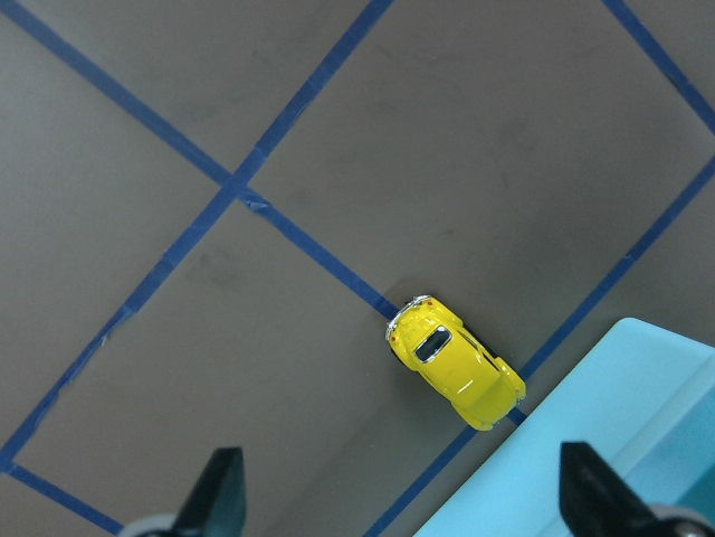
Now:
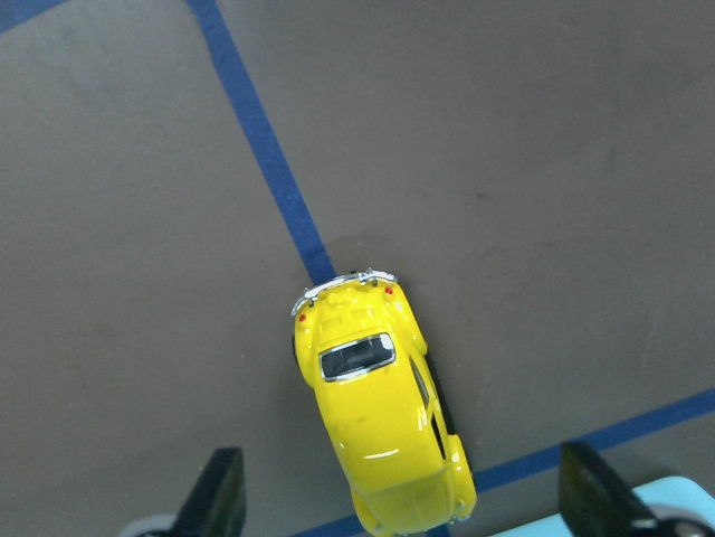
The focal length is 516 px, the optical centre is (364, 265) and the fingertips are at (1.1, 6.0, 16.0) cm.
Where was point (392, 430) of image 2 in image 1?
[467, 370]
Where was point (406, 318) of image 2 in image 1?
[445, 312]
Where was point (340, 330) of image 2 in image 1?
[417, 335]
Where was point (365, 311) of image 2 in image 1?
[424, 319]
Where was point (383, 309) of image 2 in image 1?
[432, 314]
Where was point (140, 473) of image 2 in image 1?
[340, 466]
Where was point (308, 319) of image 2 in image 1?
[397, 338]
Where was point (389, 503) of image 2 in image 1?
[482, 408]
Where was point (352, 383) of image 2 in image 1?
[437, 357]
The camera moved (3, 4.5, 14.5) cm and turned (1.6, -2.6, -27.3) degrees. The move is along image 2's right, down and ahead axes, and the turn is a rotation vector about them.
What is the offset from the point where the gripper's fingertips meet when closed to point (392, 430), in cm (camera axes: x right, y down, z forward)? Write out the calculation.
Same point in image 1: (467, 370)
Lens distortion: small
With the camera's turn undone = (467, 370) rotated by (-1.6, 2.6, 27.3) degrees = (427, 427)
Disparity in x = 427 - 392 = 35 px
Pixels from centre = 427 - 364 = 63 px
Depth = (focal length * move right - pixels from centre * move ahead) / disparity = (516 * 3 - 63 * 14.5) / 35 = (1548 - 913.5) / 35 = 634.5 / 35 = 18.1 cm
Right of the camera = (x - centre x) * depth / focal length = (392 - 364) * 18.1 / 516 = 1.0 cm
Down from the camera = (y - centre y) * depth / focal length = (430 - 265) * 18.1 / 516 = 5.8 cm
From the fingertips = (right, down, depth) - fingertips = (1.0, 5.8, 18.1) - (1.1, 6.0, 16.0) = (-0.1, -0.2, 2.1) cm
If I closed now, would that point be between the fingertips? no
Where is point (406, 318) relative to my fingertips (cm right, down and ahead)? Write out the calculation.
Same point in image 1: (445, 312)
Lens distortion: small
With the camera's turn undone = (445, 312) rotated by (-1.6, 2.6, 27.3) degrees = (434, 364)
Disparity in y = 364 - 318 = 46 px
Pixels from centre = 364 - 265 = 99 px
Depth = (focal length * move down - pixels from centre * move ahead) / disparity = (516 * 4.5 - 99 * 14.5) / 46 = (2322 - 1435.5) / 46 = 886.5 / 46 = 19.3 cm
Right of the camera = (x - centre x) * depth / focal length = (406 - 364) * 19.3 / 516 = 1.6 cm
Down from the camera = (y - centre y) * depth / focal length = (318 - 265) * 19.3 / 516 = 2.0 cm
From the fingertips = (right, down, depth) - fingertips = (1.6, 2.0, 19.3) - (1.1, 6.0, 16.0) = (0.5, -4.0, 3.3) cm
If I closed now, would that point be between the fingertips? no
